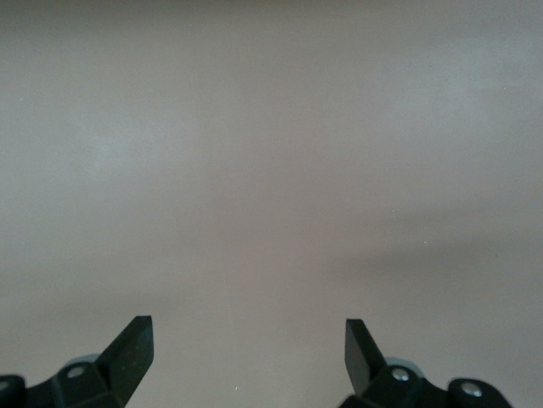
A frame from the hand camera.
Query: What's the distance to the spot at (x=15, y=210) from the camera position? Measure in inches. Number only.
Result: 22.1
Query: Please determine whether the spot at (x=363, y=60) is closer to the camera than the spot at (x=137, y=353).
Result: No
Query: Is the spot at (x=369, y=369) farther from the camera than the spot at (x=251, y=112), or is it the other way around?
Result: spot at (x=251, y=112)
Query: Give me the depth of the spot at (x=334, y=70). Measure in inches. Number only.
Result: 20.9
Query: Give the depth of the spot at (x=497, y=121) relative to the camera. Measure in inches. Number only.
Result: 21.1
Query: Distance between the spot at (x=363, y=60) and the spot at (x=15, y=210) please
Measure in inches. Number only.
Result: 25.2
